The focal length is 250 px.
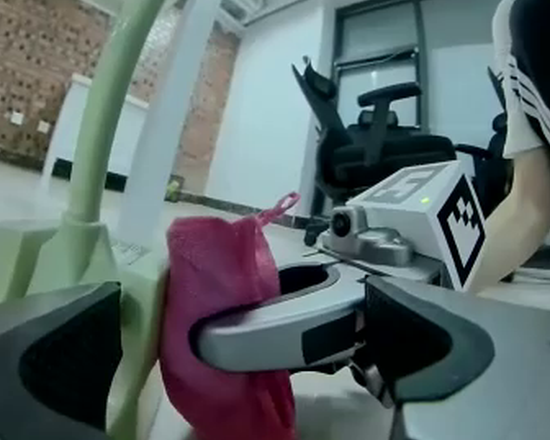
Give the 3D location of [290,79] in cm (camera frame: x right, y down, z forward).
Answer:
(19.3, -146.2, 231.9)

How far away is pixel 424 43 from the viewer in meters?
1.79

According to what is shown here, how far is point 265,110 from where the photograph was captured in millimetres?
2509

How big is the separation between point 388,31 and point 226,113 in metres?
2.15

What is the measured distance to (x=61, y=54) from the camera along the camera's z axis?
135.7 centimetres

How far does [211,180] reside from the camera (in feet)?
9.62

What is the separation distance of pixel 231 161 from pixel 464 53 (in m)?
2.61

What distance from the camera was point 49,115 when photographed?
4.800 ft

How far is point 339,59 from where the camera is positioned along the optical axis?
2237 millimetres

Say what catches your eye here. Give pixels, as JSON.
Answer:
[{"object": "cloth", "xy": [220, 267]}]

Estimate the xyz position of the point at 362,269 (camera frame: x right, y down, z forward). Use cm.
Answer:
(5.6, 3.2, 16.0)

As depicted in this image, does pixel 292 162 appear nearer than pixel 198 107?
Yes

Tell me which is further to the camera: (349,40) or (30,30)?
(349,40)

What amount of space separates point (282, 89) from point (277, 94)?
77 mm

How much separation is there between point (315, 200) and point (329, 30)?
75.41 inches

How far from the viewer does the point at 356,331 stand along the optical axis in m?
0.12

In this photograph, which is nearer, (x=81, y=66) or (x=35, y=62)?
(x=35, y=62)

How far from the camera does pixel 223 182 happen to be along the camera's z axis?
280.2 cm
